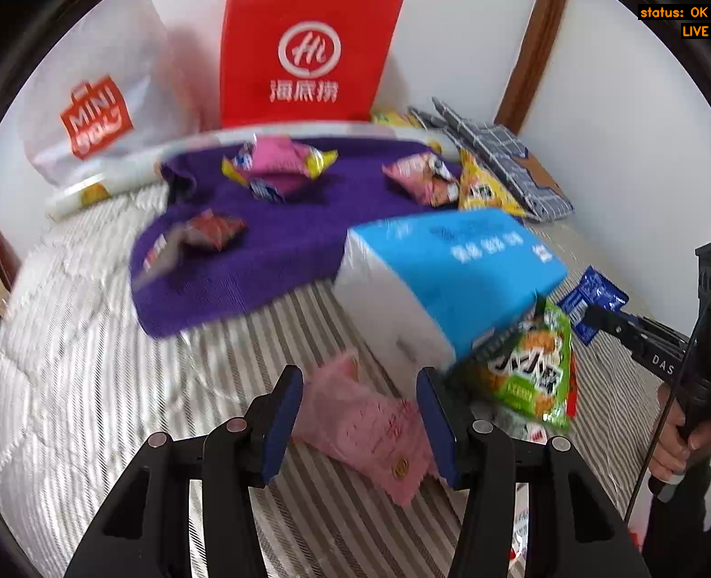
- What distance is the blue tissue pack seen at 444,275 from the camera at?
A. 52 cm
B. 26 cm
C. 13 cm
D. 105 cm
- C
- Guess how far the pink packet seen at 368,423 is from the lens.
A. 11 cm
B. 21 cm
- A
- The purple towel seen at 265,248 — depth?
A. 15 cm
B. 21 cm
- A
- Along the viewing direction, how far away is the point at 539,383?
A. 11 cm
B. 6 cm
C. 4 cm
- A
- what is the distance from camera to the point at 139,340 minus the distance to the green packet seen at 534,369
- 2 cm
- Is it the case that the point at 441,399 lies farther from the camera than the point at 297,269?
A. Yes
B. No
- B
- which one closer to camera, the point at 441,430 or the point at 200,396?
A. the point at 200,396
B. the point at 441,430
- B
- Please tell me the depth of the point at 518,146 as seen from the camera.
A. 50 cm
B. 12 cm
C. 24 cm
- A
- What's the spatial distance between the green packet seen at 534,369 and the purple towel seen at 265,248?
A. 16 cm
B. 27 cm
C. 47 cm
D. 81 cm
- A
